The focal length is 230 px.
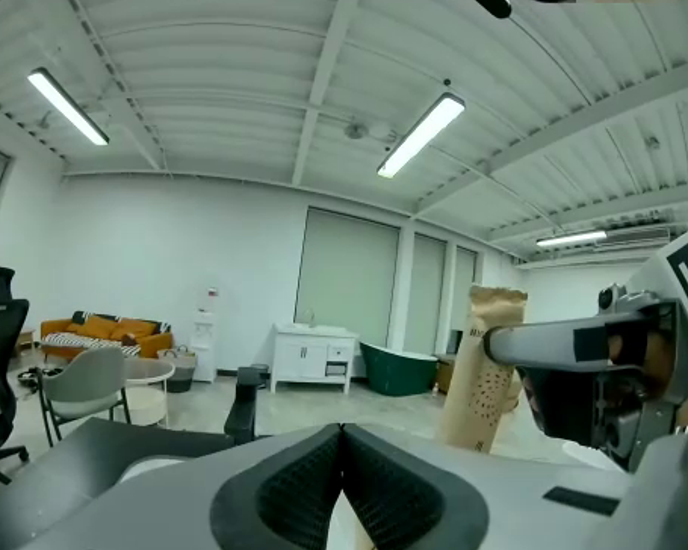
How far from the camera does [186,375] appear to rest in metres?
2.19

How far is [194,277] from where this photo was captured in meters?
3.06

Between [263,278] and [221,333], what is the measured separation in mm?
1039

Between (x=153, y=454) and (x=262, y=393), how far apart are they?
103.86 inches

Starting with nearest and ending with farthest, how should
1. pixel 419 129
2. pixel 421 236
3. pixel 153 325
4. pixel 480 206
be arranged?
pixel 419 129 < pixel 153 325 < pixel 480 206 < pixel 421 236

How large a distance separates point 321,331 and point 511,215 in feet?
12.86

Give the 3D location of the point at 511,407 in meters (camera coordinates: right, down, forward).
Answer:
(2.514, 1.855, 2.561)

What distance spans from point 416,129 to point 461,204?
230.6 cm

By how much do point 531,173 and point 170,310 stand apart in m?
5.38

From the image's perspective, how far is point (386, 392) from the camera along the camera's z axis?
307.3 centimetres

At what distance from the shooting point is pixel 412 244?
4.25m

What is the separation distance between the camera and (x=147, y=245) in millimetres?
2878

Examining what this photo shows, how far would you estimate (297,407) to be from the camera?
235.5cm

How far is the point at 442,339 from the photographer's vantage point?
165.33 inches

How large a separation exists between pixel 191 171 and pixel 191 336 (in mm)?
2386

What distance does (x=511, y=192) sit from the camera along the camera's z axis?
2681mm

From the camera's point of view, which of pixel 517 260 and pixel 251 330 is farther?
pixel 517 260

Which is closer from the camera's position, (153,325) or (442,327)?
(153,325)

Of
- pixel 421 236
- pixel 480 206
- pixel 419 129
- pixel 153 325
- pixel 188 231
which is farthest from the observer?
pixel 421 236

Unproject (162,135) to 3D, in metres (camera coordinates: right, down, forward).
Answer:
(-2.337, -1.944, 2.399)

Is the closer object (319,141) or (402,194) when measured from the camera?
(319,141)

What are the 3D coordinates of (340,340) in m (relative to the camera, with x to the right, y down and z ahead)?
(-0.041, 0.890, 3.005)

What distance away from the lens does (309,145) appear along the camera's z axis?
8.441ft
